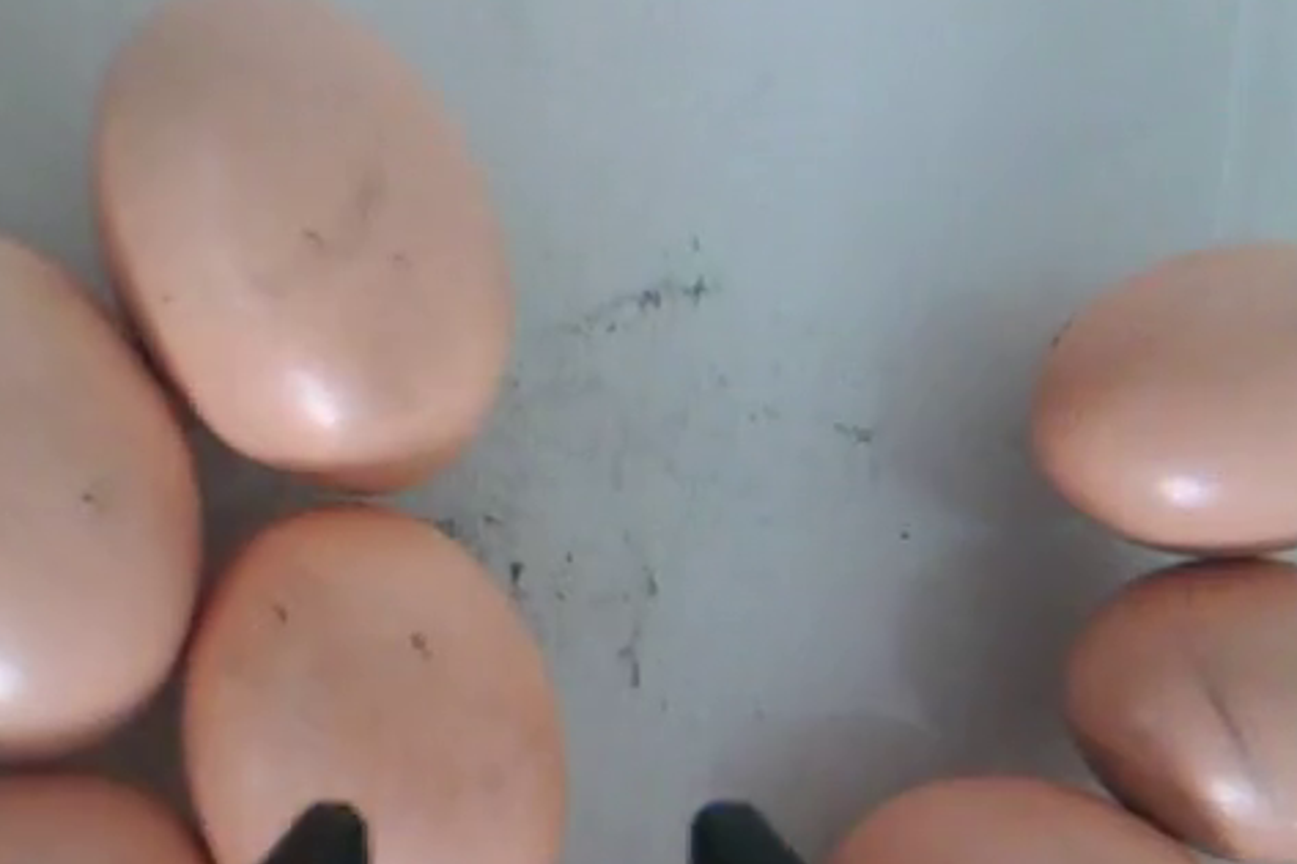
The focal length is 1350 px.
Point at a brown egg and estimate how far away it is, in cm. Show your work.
Location: (300, 231)
Endpoints: (171, 4), (434, 470)
Apparent size = sqrt((434 - 171)^2 + (470 - 4)^2) = 535 px
Actual size: about 5.8 cm
Depth = focal length * actual size / apparent size = 1350 * 5.8 / 535 = 14.6 cm
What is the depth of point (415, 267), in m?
0.144
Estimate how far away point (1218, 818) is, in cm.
17.7
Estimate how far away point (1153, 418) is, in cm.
17.5
